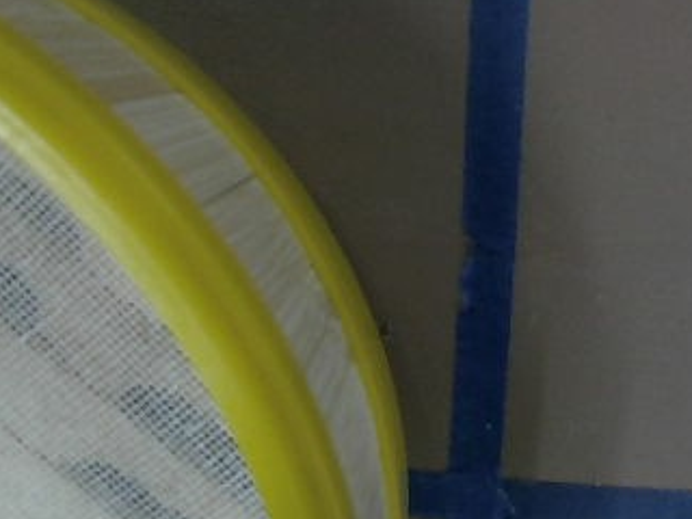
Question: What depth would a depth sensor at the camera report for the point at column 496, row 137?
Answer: The point at column 496, row 137 sits 17.5 centimeters from the camera.

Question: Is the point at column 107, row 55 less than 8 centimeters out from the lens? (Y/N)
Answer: N

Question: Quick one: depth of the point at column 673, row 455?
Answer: The range from the camera to the point at column 673, row 455 is 18.2 centimeters.

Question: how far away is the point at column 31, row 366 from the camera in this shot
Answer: From where the picture was taken, the point at column 31, row 366 is about 16.8 centimeters away.

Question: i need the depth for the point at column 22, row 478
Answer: The distance from the camera to the point at column 22, row 478 is 17.4 centimeters.

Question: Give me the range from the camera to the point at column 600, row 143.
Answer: In camera coordinates, the point at column 600, row 143 has a depth of 17.4 centimeters.

